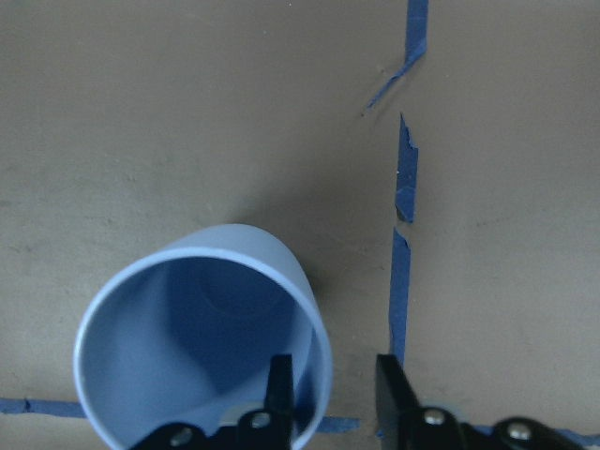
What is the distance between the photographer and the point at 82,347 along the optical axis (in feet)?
0.451

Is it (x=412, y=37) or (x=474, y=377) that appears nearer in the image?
(x=412, y=37)

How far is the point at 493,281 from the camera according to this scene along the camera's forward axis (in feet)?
0.750

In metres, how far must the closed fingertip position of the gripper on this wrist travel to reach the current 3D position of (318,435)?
0.106

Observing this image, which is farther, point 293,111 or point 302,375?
point 293,111

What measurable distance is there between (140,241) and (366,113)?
5.38 inches

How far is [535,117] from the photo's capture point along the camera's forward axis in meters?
0.215

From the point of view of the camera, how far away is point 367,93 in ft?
0.710

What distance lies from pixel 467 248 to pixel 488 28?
109 mm

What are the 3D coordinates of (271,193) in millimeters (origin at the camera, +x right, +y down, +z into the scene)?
(-18, -15, 226)

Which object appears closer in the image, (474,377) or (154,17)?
(154,17)

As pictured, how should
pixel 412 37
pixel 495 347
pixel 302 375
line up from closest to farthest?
pixel 302 375, pixel 412 37, pixel 495 347

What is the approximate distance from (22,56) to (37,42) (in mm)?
11

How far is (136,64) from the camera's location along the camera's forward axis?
0.218 meters

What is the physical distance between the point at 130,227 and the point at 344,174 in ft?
0.384

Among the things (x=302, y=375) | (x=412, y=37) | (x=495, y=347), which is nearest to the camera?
(x=302, y=375)

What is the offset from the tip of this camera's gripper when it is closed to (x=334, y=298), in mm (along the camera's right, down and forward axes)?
(5, -19, 74)

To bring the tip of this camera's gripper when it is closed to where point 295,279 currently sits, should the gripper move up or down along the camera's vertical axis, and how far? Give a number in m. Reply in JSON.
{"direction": "up", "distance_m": 0.041}

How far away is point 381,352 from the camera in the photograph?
0.237m

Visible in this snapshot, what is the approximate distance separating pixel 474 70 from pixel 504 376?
16.3cm

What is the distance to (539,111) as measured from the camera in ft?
0.704

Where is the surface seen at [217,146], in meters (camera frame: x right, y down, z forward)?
(-0.046, -0.039, 0.223)

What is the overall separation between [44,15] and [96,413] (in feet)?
0.638

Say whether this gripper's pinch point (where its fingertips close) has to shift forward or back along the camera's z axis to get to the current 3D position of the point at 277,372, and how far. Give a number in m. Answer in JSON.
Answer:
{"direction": "back", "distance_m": 0.018}

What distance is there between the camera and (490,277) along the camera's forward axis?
22.8 cm

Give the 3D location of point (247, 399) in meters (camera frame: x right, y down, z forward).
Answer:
(-0.023, 0.071, 0.172)

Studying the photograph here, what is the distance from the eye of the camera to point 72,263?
23.6cm
